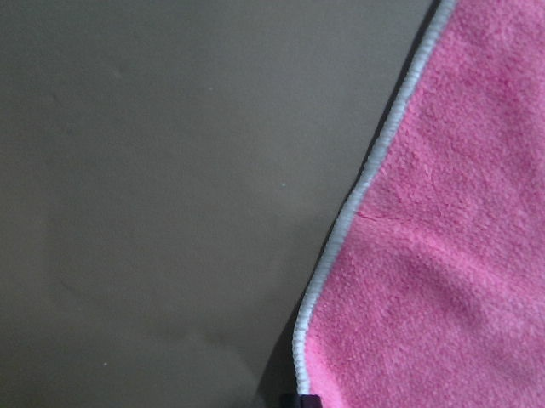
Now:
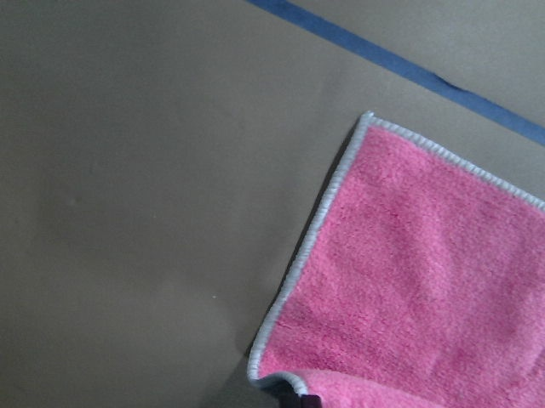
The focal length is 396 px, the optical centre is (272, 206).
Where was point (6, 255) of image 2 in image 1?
[43, 129]
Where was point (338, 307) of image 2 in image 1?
[432, 195]
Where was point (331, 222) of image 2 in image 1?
[424, 90]
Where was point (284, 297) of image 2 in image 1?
[367, 182]
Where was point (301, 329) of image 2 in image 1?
[386, 220]
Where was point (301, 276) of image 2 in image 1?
[386, 156]
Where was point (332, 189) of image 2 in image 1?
[426, 47]
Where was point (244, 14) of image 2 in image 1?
out of view
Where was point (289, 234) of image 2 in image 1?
[371, 106]
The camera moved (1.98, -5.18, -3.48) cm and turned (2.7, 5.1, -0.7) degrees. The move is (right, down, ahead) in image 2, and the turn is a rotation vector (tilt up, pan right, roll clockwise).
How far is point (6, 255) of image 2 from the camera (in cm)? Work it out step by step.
In image 1: (43, 129)
Lens distortion: small
Corrected for the turn = (43, 129) rotated by (-2.7, -5.1, 0.7) degrees = (-4, 141)
Disparity in y = 141 - 255 = -114 px
Pixels from centre = 141 - 206 = -65 px
Depth = (focal length * move down - pixels from centre * move ahead) / disparity = (396 * (-5.18) - (-65) * (-3.48)) / (-114) = (-2051.28 - 226.2) / (-114) = -2277.48 / (-114) = 20.0 cm
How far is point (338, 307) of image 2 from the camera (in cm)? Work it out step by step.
In image 1: (432, 195)
Lens distortion: small
Corrected for the turn = (432, 195) rotated by (-2.7, -5.1, 0.7) degrees = (392, 215)
Disparity in y = 215 - 307 = -92 px
Pixels from centre = 215 - 206 = 9 px
Depth = (focal length * move down - pixels from centre * move ahead) / disparity = (396 * (-5.18) - 9 * (-3.48)) / (-92) = (-2051.28 - (-31.32)) / (-92) = -2019.96 / (-92) = 22.0 cm
